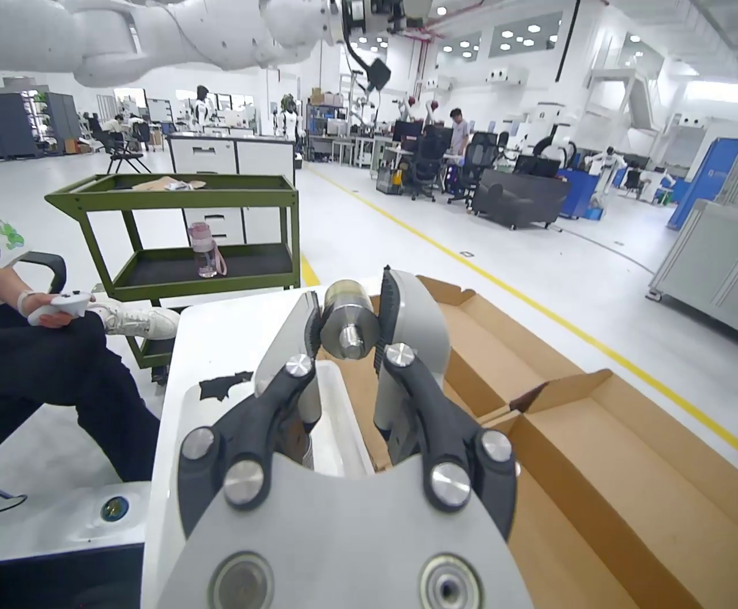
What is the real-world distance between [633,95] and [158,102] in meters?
8.725

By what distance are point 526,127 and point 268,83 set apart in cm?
487.8

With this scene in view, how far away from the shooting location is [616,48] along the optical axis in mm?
4267

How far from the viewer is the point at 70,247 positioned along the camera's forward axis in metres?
1.999

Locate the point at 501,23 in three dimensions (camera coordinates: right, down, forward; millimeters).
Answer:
(2812, -5354, 5114)

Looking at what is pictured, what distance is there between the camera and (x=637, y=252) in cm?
284.3

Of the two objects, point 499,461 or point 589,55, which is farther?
point 589,55

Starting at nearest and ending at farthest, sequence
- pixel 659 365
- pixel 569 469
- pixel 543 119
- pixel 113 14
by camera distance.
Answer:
pixel 569 469 → pixel 113 14 → pixel 659 365 → pixel 543 119

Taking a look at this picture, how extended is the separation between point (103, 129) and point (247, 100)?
253.2cm

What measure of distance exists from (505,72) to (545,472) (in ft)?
23.657

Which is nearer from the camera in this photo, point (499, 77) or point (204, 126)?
point (204, 126)

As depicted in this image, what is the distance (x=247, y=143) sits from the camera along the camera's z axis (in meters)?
1.631

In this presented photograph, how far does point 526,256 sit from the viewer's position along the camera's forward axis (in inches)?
99.40

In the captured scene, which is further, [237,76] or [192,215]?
[237,76]

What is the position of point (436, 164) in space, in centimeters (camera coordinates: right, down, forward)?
(114.0, -192.5, 416.8)

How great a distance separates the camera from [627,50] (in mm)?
4301

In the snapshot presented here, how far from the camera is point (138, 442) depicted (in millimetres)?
648

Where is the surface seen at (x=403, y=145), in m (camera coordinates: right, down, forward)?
(0.641, -2.258, 4.249)

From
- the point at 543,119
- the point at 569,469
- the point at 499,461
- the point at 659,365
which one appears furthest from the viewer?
the point at 543,119

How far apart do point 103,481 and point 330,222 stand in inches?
101.96

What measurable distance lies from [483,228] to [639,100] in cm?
473.7

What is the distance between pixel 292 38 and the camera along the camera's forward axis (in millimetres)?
438

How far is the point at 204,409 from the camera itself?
35.6 cm
